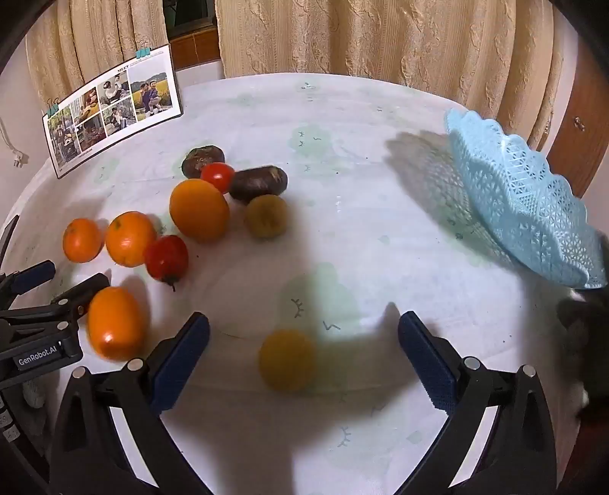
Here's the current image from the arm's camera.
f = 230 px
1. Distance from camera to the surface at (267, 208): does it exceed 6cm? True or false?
True.
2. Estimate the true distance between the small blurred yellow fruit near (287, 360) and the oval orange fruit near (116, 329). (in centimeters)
Roughly 8.5cm in a straight line.
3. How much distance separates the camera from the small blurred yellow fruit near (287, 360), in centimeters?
That's 9.0cm.
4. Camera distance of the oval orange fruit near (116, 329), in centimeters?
Around 8.2cm.
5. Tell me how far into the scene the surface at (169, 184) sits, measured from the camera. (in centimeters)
The camera is 18.8cm from the surface at (169, 184).
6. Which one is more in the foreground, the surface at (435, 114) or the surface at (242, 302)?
It's the surface at (242, 302).
